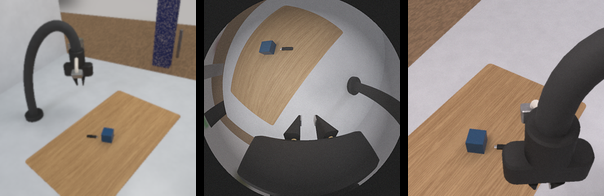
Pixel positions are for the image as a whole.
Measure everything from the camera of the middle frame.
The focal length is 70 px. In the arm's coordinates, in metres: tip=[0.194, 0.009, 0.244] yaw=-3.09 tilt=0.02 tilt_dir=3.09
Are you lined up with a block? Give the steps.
Block: at (267, 47)
Going straight down, the gripper lands at: (303, 92)
Error right in the image: about -0.120 m
Error up in the image: about 0.172 m
Image right, in the arm's axes = (cos(yaw), sin(yaw)) = (cos(-3.09), sin(-3.09)) = (-0.999, -0.052)
Image up, in the arm's axes = (-sin(yaw), cos(yaw)) = (0.052, -0.999)
Move = error right * image right + error up * image up = -0.120 * (-0.999, -0.052) + 0.172 * (0.052, -0.999) = (0.129, -0.166) m
Goal = tip + move = (0.194, 0.009) + (0.129, -0.166) = (0.323, -0.157) m
Length of the move = sqrt(0.129^2 + (-0.166)^2) = 0.210 m
Lined up (within 0.02 m)? 0.210 >= 0.02, so no
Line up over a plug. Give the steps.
Plug: at (287, 48)
Going straight down, the gripper lands at: (303, 92)
Error right in the image: about -0.061 m
Error up in the image: about 0.171 m
Image right, in the arm's axes = (cos(yaw), sin(yaw)) = (cos(-3.09), sin(-3.09)) = (-0.999, -0.052)
Image up, in the arm's axes = (-sin(yaw), cos(yaw)) = (0.052, -0.999)
Move = error right * image right + error up * image up = -0.061 * (-0.999, -0.052) + 0.171 * (0.052, -0.999) = (0.070, -0.168) m
Goal = tip + move = (0.194, 0.009) + (0.070, -0.168) = (0.264, -0.159) m
Length of the move = sqrt(0.070^2 + (-0.168)^2) = 0.182 m
Lined up already (within 0.02 m)? 0.182 >= 0.02, so no
